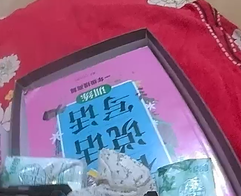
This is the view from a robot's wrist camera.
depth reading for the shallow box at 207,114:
231 mm
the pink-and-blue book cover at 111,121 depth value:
284 mm
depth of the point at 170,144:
246 mm
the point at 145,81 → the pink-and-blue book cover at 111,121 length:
76 mm
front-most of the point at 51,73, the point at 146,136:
the point at 146,136
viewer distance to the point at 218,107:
254 mm
